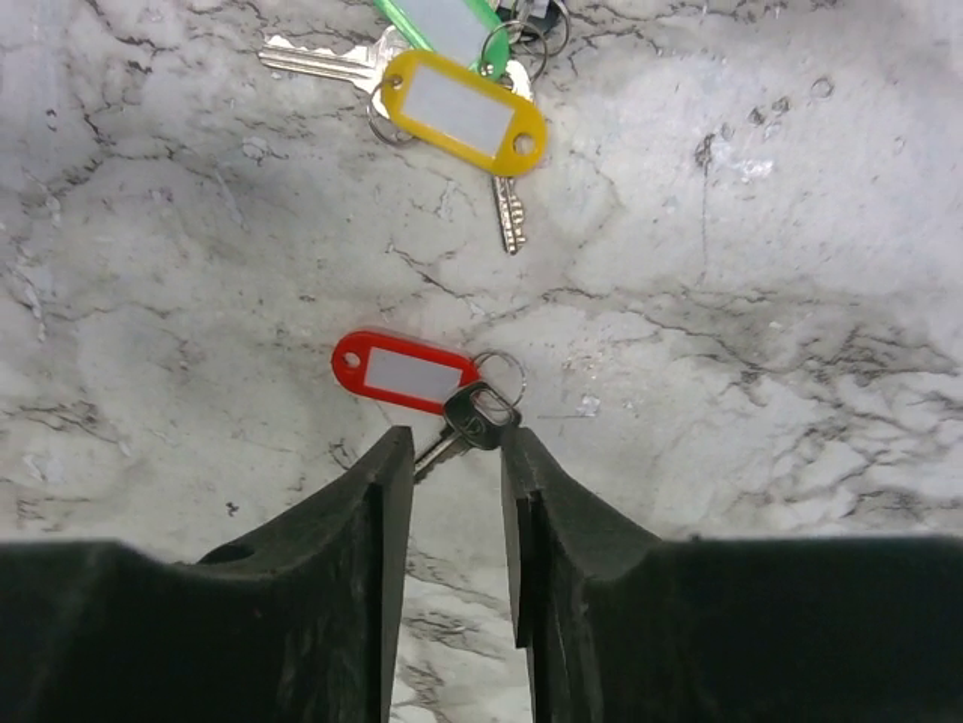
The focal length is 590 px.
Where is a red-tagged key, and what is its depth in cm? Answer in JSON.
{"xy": [382, 365], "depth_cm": 19.0}
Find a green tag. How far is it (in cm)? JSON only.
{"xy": [453, 29], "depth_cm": 15.9}
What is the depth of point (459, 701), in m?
0.234
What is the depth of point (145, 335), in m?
0.192
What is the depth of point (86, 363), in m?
0.196
